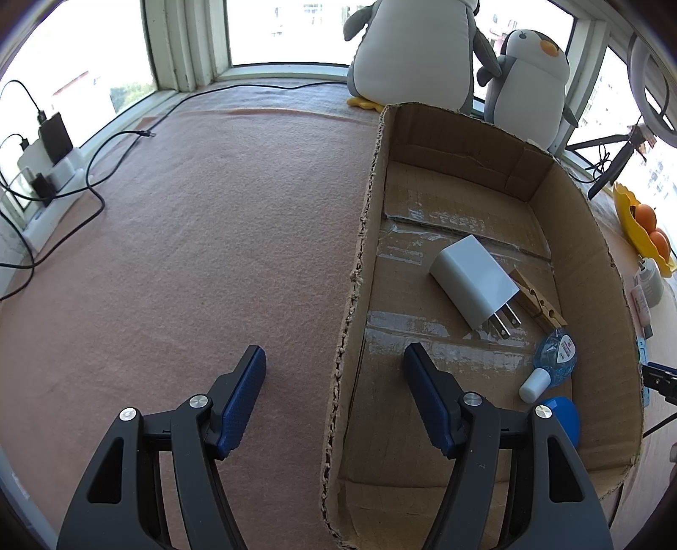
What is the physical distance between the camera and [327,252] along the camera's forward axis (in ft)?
0.532

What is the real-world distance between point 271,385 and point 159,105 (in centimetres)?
52.2

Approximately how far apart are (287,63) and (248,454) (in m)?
0.571

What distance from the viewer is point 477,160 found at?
0.631ft

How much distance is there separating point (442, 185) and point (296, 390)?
7.61 inches

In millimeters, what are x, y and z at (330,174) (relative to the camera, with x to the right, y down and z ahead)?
(-3, -89, 204)

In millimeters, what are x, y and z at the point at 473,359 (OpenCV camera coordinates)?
(77, 43, 124)

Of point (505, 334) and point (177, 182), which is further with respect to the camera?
point (177, 182)

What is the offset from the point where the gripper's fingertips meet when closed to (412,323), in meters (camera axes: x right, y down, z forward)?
(0.043, -0.012, 0.005)

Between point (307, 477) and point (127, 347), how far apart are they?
0.129 m

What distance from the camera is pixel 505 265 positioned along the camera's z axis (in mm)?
159

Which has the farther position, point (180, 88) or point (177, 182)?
point (180, 88)

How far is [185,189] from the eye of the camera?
0.633ft

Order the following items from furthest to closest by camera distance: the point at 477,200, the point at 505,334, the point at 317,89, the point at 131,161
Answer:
the point at 317,89
the point at 131,161
the point at 477,200
the point at 505,334

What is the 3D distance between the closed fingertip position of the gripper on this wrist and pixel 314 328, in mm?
15

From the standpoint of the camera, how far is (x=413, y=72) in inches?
9.25

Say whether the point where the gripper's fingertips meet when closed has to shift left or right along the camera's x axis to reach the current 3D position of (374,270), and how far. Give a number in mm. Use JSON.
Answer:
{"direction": "right", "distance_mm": 24}

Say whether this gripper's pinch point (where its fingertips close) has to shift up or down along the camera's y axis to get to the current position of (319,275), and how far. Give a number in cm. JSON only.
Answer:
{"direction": "up", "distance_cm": 3.8}

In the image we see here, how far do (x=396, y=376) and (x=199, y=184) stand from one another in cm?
21.3

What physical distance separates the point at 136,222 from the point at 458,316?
0.255 metres

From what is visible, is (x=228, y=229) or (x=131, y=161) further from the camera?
(x=131, y=161)

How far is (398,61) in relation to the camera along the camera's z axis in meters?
0.229

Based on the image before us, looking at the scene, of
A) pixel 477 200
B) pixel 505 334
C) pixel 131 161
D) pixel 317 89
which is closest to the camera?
pixel 505 334

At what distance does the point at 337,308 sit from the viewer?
143 millimetres

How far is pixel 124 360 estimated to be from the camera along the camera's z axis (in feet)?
0.381

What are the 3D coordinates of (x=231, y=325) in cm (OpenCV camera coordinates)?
(-5.6, 2.5, 13.4)

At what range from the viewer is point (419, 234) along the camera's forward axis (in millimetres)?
168
